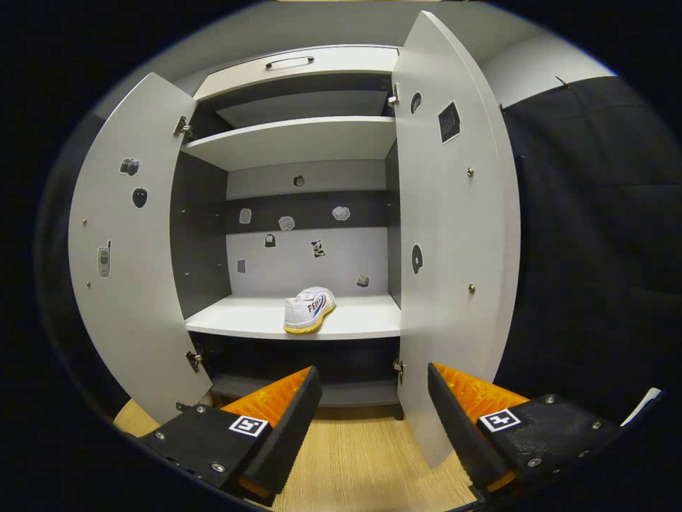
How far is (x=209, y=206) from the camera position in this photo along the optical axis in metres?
0.552

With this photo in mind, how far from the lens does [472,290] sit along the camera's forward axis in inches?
5.91

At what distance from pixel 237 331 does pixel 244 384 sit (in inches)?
8.82

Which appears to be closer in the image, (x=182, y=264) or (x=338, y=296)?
(x=182, y=264)

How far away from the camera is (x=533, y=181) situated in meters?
0.707

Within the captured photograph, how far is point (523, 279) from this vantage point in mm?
775

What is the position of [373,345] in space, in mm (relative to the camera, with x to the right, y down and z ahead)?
(104, 349, 718)

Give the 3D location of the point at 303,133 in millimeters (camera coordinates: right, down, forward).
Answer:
(-90, -301, 427)

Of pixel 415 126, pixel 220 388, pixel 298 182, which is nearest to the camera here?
pixel 415 126

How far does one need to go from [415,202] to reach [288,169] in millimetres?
478

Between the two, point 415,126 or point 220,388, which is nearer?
point 415,126

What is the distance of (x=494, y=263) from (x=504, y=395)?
0.094 meters

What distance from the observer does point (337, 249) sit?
0.654 metres

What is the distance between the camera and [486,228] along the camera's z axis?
12.9 cm

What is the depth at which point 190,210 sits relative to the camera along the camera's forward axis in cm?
46.8

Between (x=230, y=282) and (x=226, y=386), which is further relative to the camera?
(x=230, y=282)

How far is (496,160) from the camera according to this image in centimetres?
10.6

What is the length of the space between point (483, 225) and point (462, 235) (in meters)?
0.032

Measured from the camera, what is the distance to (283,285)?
0.669 m

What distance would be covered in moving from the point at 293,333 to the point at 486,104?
44.9cm

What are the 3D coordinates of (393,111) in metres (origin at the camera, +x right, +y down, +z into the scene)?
(0.097, -0.347, 0.380)

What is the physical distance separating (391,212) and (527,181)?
79.6cm

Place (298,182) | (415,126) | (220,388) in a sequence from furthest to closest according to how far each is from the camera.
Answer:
(298,182), (220,388), (415,126)
